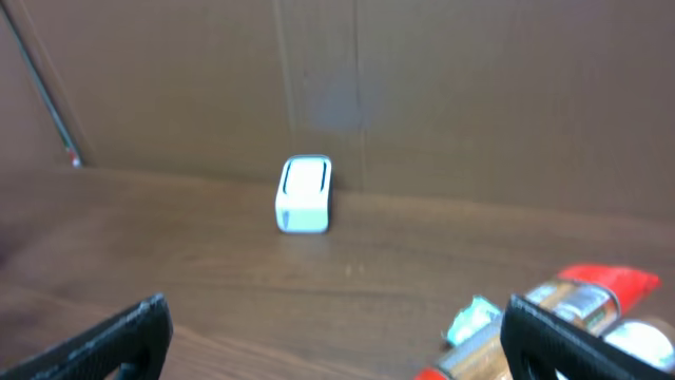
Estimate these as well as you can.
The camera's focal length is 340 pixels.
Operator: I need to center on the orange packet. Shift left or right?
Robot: Right
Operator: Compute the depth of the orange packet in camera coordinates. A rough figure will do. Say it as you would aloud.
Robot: Thirty-three centimetres
